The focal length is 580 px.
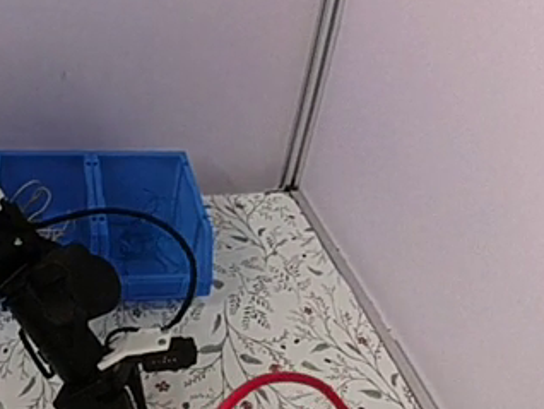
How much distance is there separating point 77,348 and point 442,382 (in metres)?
0.488

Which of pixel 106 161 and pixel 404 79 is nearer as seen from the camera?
pixel 404 79

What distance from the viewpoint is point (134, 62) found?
2.969 feet

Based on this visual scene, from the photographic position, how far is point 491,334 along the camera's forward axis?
2.190 ft

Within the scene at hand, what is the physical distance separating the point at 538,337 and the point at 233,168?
662mm

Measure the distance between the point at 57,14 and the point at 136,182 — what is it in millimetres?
294

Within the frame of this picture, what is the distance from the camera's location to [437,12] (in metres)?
0.723

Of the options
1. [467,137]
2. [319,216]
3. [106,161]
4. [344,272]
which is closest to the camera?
[467,137]

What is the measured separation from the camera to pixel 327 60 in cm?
99.9

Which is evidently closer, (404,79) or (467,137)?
(467,137)

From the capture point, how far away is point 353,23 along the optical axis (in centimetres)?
91.3

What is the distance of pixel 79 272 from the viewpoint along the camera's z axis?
0.489 m

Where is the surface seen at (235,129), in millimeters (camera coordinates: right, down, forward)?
(-66, -136, 1051)

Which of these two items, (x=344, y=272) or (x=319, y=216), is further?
(x=319, y=216)

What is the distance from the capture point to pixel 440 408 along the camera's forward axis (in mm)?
753

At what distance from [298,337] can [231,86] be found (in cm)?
44.8

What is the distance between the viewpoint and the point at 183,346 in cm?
54.8

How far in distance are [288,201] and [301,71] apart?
23.8 cm

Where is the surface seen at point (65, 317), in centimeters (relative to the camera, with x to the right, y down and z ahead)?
(-18.1, 10.3, 49.3)

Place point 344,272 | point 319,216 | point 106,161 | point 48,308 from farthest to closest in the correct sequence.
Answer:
point 319,216, point 344,272, point 106,161, point 48,308

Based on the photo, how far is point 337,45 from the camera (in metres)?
0.963

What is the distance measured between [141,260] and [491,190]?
0.508 m

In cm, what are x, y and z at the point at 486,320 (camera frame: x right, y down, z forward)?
(26.4, 14.3, 67.7)
